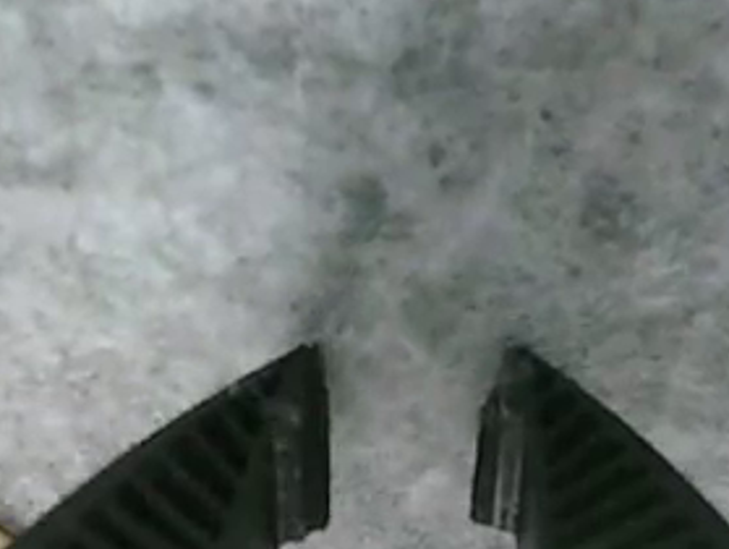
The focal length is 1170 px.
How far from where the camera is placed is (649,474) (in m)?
0.103

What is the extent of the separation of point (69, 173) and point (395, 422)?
0.135 feet

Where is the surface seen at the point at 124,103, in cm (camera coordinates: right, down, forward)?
(-2.1, -1.5, 10.5)

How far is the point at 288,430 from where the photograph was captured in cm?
10.7

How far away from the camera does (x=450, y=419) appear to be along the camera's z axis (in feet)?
0.399

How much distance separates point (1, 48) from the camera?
0.103 metres

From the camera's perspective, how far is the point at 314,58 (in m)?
0.101

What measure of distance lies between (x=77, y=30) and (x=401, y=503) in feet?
0.198

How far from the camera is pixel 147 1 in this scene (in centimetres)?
10.0

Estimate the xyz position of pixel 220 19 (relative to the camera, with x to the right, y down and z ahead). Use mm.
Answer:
(-12, -22, 100)

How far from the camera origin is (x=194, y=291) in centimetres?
11.6

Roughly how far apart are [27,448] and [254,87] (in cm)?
5.1

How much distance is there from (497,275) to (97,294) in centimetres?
3.9

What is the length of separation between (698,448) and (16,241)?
0.071 meters

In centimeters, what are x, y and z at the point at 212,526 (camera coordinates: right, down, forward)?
(-1.2, 2.1, 10.0)

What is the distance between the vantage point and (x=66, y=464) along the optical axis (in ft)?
0.426

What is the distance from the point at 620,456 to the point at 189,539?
38mm

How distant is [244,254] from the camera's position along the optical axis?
113 millimetres
